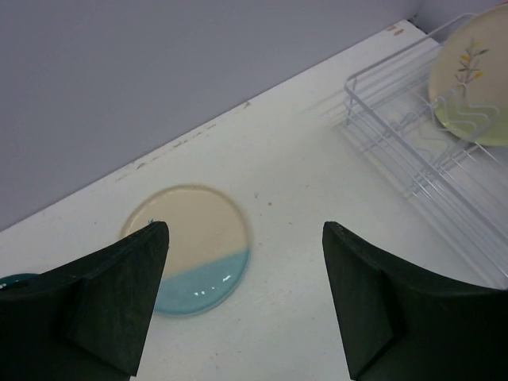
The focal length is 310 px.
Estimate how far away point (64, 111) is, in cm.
41.4
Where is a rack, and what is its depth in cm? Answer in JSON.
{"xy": [457, 194], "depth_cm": 40.6}
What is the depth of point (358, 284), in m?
0.099
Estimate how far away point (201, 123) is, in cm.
58.3
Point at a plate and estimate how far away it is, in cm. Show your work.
Position in the image: (471, 59)
Edges: (468, 22), (468, 139)
Size in the image = 139 - 22 = 117 px
Physical size: about 18.6 cm
Distance from the camera = focal length * physical size / size in the image = 310 * 18.6 / 117 = 49.3 cm
